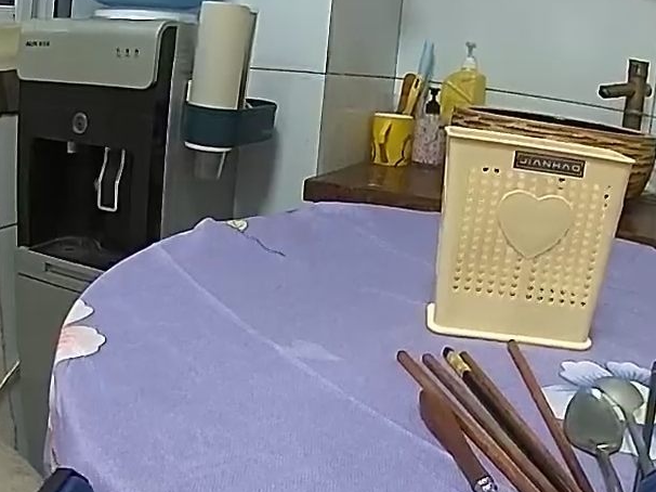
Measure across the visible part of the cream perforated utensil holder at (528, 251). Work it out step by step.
Actual span ≈ 13.4 cm
Opposite edges: (439, 228), (610, 248)
Span in the image = √((610 − 439)² + (248 − 228)²) = 172 px
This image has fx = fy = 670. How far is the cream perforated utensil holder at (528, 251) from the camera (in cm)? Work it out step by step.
Distance from the camera = focal length × actual span / span in the image = 670 × 13.4 / 172 = 52.2 cm
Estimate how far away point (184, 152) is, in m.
1.05
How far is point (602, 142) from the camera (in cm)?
100.4
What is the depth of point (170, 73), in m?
0.96
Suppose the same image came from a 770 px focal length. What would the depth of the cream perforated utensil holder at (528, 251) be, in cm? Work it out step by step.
Distance from the camera = focal length × actual span / span in the image = 770 × 13.4 / 172 = 60.0 cm
